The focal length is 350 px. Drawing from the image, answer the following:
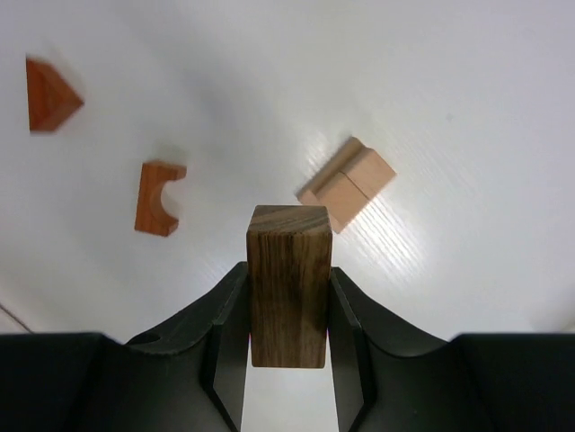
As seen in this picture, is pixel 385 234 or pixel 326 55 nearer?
pixel 326 55

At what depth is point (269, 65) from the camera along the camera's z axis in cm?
29.9

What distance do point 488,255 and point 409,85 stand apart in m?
0.181

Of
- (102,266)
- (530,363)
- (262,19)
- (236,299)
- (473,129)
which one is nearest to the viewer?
(530,363)

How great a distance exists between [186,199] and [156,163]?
0.043m

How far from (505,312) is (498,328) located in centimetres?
1.9

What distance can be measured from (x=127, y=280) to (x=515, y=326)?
397mm

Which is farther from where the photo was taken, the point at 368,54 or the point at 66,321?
the point at 66,321

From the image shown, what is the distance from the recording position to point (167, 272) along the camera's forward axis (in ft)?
1.119

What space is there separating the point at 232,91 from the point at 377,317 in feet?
0.872

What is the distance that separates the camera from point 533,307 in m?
0.360

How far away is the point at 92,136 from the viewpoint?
0.310 m

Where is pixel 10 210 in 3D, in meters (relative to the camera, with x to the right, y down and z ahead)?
(-0.262, -0.009, 0.323)

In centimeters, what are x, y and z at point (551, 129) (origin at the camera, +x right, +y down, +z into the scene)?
(23.4, -8.3, 31.7)

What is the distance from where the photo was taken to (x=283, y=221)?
12.7cm

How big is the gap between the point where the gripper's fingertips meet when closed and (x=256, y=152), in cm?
18.9

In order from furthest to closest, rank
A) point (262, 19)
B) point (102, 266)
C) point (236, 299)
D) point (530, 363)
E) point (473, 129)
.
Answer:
point (102, 266)
point (473, 129)
point (262, 19)
point (236, 299)
point (530, 363)

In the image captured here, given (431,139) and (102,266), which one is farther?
(102,266)

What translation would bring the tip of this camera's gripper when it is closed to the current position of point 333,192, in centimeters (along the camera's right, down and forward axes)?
(3.7, -4.6, 16.0)

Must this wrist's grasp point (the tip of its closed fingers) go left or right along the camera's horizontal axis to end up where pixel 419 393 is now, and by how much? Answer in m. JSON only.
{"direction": "right", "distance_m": 0.020}

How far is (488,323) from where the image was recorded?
36.3 cm

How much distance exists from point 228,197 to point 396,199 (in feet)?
0.511

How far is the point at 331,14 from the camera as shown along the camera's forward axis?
29.1cm

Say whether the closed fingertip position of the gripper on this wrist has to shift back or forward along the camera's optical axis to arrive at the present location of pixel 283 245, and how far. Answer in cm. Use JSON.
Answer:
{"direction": "back", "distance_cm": 2.7}

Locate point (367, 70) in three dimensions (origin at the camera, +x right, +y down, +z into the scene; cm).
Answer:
(6.3, -12.8, 30.2)

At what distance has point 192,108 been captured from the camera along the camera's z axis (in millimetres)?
306

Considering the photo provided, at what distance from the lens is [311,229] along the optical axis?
0.397 ft
